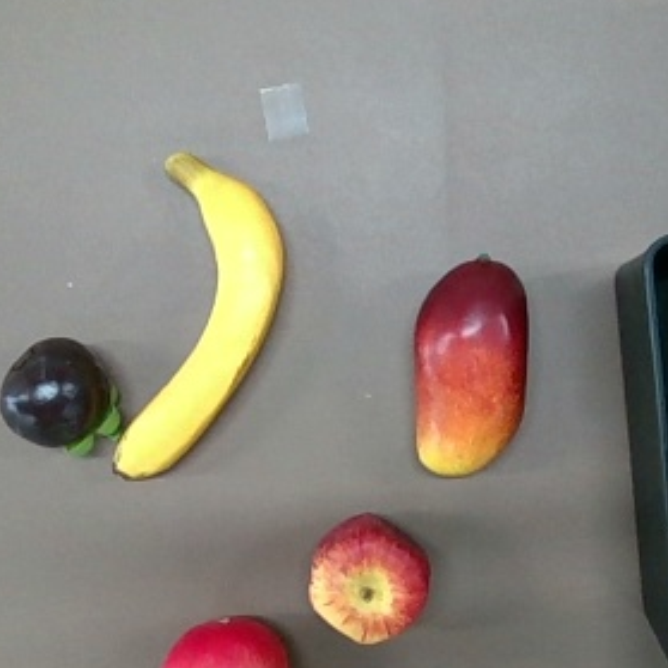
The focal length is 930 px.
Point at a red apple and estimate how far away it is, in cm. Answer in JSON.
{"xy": [367, 561], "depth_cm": 51.1}
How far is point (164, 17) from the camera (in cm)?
53.1
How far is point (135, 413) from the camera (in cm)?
56.4
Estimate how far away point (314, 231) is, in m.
0.55
